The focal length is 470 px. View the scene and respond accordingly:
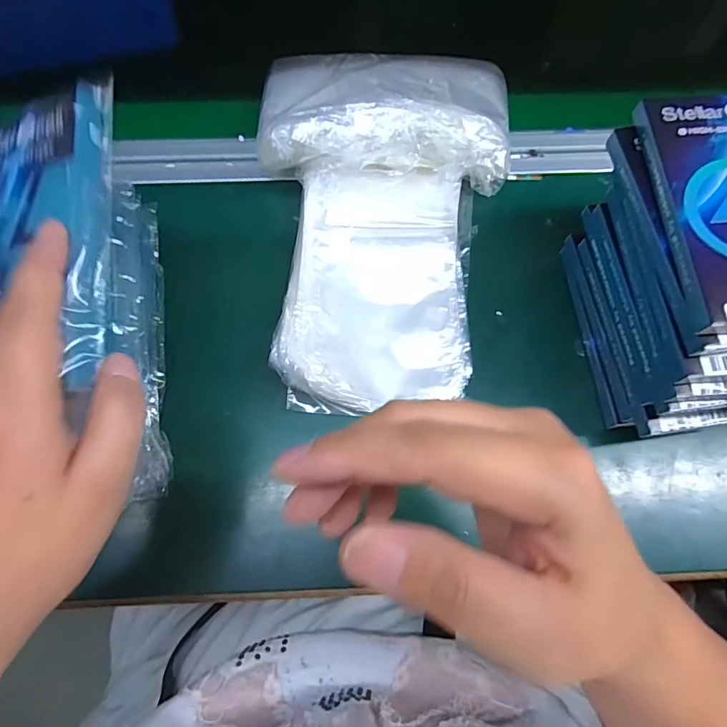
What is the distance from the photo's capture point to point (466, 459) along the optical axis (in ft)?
0.41

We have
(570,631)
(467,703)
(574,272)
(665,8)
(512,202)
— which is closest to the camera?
(570,631)

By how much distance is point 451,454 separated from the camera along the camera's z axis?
12.7 centimetres

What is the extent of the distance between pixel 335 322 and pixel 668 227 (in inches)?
7.66

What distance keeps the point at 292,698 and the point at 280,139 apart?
1.129 feet

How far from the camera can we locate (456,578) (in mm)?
119

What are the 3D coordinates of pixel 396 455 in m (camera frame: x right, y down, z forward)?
(0.009, 0.025, 0.128)

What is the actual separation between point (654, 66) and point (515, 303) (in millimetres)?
623

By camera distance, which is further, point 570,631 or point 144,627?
point 144,627

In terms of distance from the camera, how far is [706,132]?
24.1 centimetres

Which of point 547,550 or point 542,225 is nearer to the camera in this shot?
point 547,550

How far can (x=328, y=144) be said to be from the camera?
0.33m

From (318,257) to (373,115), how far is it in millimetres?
104

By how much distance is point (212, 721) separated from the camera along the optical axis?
238 millimetres

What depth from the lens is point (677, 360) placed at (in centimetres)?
23.5

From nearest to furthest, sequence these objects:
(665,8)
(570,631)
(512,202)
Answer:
(570,631), (512,202), (665,8)

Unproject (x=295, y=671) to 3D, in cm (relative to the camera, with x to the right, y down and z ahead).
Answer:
(-3.9, 17.8, 27.1)

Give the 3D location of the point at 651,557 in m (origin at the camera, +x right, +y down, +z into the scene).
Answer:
(0.177, 0.119, 0.288)

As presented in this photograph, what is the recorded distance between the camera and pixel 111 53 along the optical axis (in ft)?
1.24

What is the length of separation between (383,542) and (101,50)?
0.44m

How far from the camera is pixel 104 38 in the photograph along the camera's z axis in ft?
1.21

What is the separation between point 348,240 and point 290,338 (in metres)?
0.09
